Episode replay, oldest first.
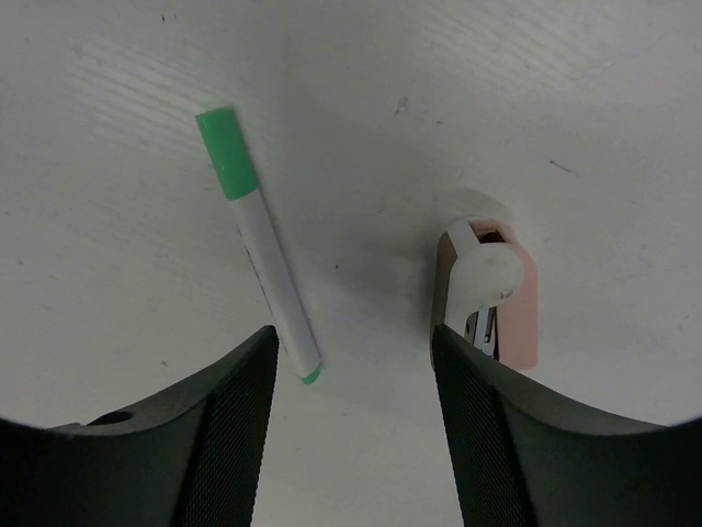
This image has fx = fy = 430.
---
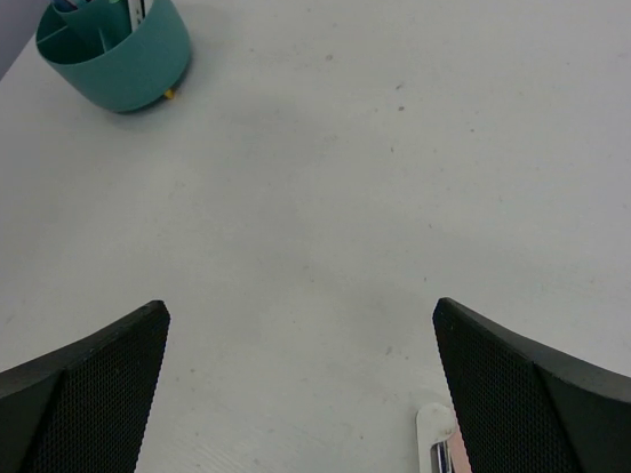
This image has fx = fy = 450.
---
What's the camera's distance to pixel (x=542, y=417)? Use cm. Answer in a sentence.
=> The distance between the camera and pixel (x=542, y=417) comes out to 8.5 cm.
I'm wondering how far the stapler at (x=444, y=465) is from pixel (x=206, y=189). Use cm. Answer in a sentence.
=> A straight line from pixel (x=206, y=189) to the stapler at (x=444, y=465) would be 32.7 cm long.
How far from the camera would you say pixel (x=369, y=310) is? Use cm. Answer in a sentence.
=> Seen from the camera, pixel (x=369, y=310) lies at a depth of 37.1 cm.
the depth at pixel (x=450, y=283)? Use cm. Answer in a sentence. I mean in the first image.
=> The photo places pixel (x=450, y=283) at a depth of 15.4 cm.
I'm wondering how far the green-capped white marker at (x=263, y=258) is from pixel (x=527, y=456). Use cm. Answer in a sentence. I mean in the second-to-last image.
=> A string stretched from pixel (x=527, y=456) to the green-capped white marker at (x=263, y=258) would measure 13.3 cm.
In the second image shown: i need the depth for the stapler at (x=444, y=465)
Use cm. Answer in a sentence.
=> The stapler at (x=444, y=465) is at a depth of 29.3 cm.
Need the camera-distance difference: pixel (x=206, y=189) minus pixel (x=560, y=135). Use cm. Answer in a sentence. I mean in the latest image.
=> Pixel (x=206, y=189) is farther from the camera than pixel (x=560, y=135) by 6.9 cm.
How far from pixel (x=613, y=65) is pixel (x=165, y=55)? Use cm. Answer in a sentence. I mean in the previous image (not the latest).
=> The vector from pixel (x=165, y=55) to pixel (x=613, y=65) has a length of 15.0 cm.
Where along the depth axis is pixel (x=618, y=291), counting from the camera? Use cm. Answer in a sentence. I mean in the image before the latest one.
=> Pixel (x=618, y=291) appears at a camera distance of 18.4 cm.
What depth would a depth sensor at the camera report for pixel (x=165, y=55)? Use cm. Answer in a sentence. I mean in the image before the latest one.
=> Pixel (x=165, y=55) has a depth from the camera of 14.3 cm.
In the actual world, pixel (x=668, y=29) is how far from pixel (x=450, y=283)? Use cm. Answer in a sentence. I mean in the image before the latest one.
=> The distance from pixel (x=668, y=29) to pixel (x=450, y=283) is 10.7 cm.
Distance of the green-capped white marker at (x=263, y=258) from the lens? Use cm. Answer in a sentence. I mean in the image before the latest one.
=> The camera is separated from the green-capped white marker at (x=263, y=258) by 17.7 cm.
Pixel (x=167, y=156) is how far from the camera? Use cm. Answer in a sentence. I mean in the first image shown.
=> Measured from the camera, pixel (x=167, y=156) is 15.9 cm away.
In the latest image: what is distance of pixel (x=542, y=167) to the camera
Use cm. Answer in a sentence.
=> From the lens, pixel (x=542, y=167) is about 38.4 cm away.
